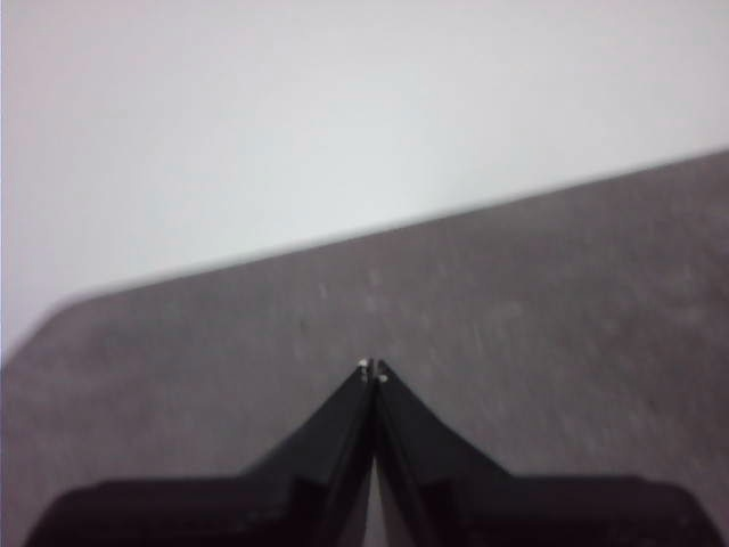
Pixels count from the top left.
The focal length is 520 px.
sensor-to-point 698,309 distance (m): 0.45
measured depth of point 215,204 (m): 0.77
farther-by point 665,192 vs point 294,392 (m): 0.30
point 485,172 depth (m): 0.82
